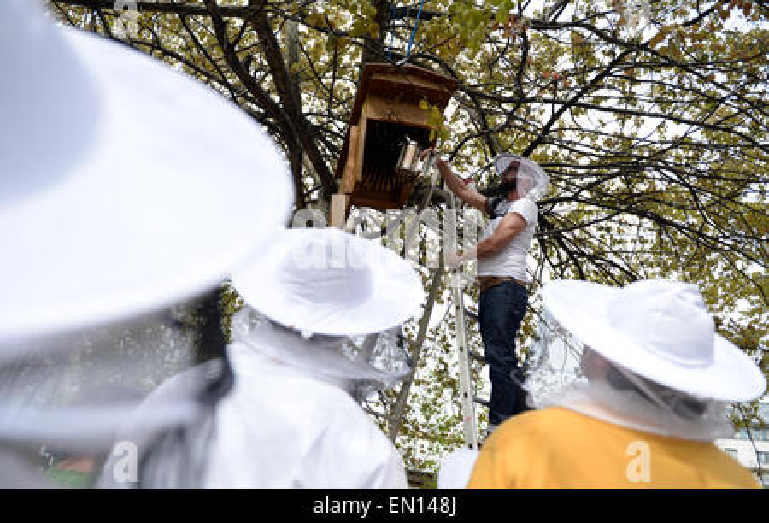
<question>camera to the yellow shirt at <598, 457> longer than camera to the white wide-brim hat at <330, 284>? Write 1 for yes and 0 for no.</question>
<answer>0</answer>
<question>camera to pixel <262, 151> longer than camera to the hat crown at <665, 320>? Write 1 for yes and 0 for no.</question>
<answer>0</answer>
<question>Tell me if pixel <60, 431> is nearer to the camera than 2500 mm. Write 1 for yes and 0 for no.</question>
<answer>1</answer>
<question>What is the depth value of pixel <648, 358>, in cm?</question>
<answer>161.3</answer>
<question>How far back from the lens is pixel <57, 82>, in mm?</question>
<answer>1179</answer>
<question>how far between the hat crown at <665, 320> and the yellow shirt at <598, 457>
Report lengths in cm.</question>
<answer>32.6</answer>
